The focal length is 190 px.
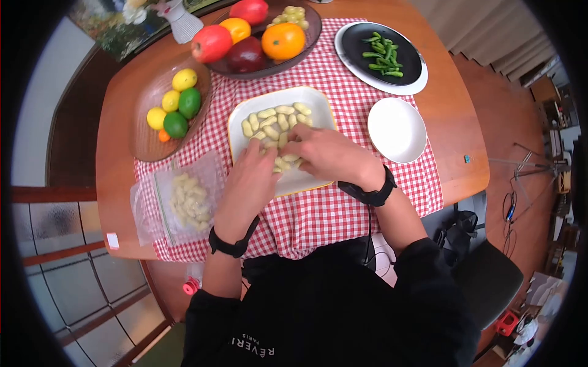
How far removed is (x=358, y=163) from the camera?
25.3 cm

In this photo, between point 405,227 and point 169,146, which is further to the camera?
point 169,146

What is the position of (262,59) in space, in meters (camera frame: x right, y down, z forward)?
(-0.064, -0.211, 0.266)

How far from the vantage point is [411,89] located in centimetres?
35.3

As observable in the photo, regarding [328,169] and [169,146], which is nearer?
[328,169]

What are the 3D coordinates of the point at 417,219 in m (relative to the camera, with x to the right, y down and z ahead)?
(0.223, 0.069, 0.304)

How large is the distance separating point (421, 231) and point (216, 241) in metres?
0.36

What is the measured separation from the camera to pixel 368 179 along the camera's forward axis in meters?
0.25

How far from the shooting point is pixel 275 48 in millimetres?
242

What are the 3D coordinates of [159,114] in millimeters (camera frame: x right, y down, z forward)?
(-329, -161, 326)

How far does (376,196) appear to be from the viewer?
0.27 meters

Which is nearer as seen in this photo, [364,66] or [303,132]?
[303,132]

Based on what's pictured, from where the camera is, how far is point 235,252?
25.8cm

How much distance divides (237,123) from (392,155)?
1.026 ft

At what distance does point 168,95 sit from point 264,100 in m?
0.23

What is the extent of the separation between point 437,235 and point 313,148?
2.478 ft

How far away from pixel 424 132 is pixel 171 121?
1.839ft

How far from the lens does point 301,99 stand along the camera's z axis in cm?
35.0

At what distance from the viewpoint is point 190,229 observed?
0.36 meters

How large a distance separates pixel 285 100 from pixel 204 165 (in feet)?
0.71

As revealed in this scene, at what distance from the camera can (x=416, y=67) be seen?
336 mm
